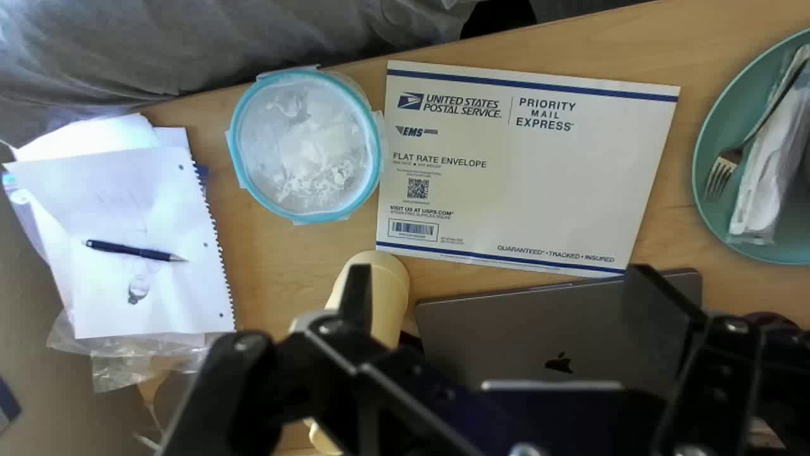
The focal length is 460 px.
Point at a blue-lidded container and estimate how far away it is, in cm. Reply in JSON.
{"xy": [305, 133], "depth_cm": 47.7}
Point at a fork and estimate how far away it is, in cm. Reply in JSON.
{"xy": [729, 159], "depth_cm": 50.4}
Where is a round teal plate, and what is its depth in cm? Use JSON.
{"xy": [732, 118], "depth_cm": 49.1}
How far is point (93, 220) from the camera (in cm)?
60.9
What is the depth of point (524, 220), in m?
0.560
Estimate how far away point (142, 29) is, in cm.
44.7
